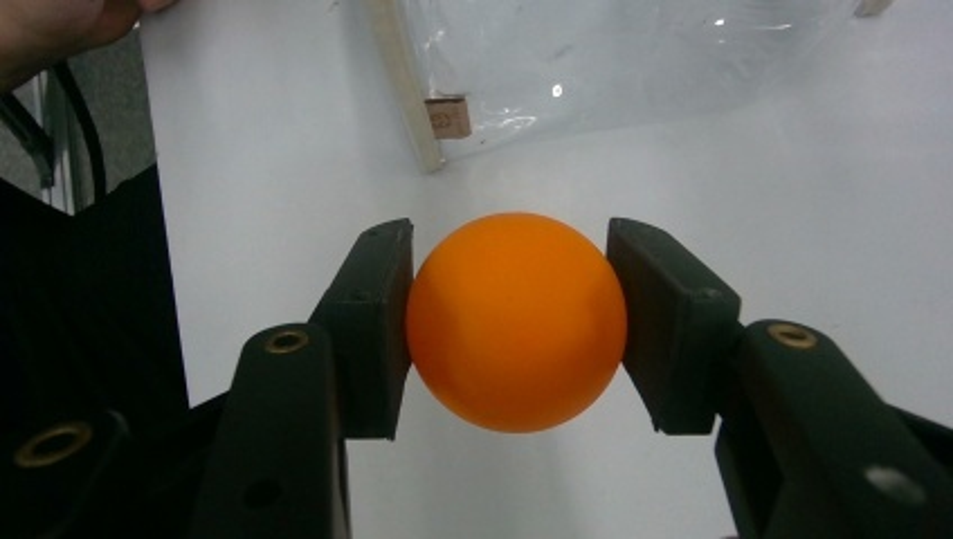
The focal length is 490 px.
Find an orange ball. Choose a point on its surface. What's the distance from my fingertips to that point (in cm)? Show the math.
Where the fingertips would meet: pixel (514, 297), depth ≈ 11.2 cm
Orange ball: pixel (513, 322), depth ≈ 8.7 cm
Ahead = object depth − fingertip depth = 8.7 − 11.2 = -2.5 cm
Right of the fingertips ≈ -0.2 cm
Down from the fingertips ≈ 0.3 cm
Straight-line distance = √(ahead² + right² + down²) = √((-2.5)² + (-0.2)² + 0.3²) = 2.5 cm
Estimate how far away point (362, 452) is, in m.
0.25
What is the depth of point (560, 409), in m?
0.09
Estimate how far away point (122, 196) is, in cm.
43.7
